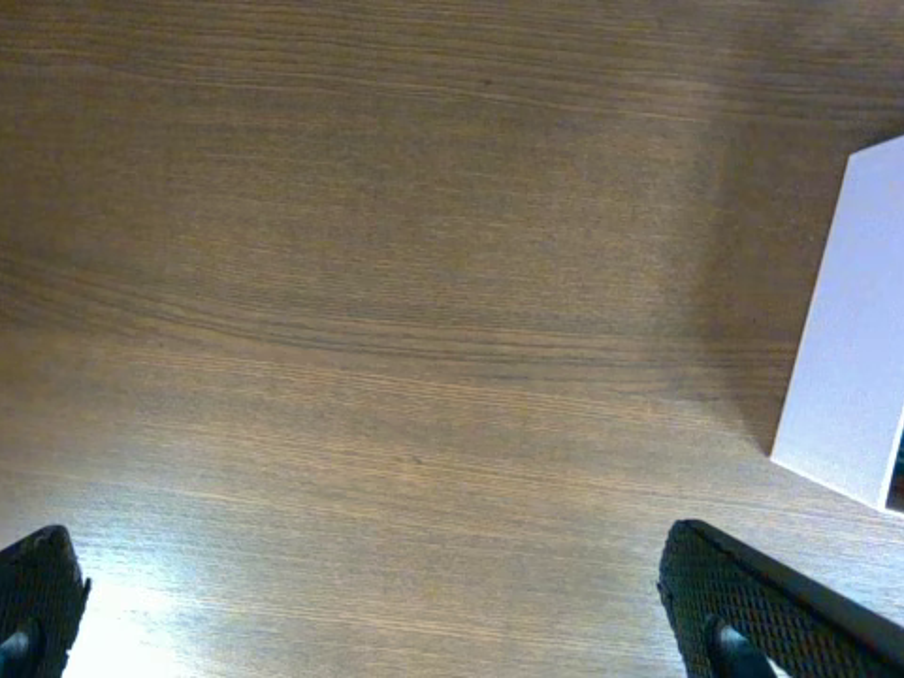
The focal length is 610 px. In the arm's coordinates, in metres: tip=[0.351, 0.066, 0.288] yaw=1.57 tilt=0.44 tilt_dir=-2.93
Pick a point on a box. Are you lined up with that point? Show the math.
Box: at (880, 407)
Going straight down, the gripper lands at: (425, 380)
Error right in the picture ≈ 0.222 m
Error up in the picture ≈ -0.003 m
Picture right, in the arm's axes = (cos(yaw), sin(yaw)) = (cos(1.57), sin(1.57)) = (0.001, 1.000)
Picture up, in the arm's axes = (-sin(yaw), cos(yaw)) = (-1.000, 0.001)
Move = error right · picture right + error up · picture up = 0.222 · (0.001, 1.000) + (-0.003) · (-1.000, 0.001) = (0.003, 0.222) m
Goal = tip + move = (0.351, 0.066) + (0.003, 0.222) = (0.354, 0.288) m
Distance to move = √(0.003² + 0.222²) = 0.222 m
Lined up (within 0.02 m)? 0.222 ≥ 0.02, so no
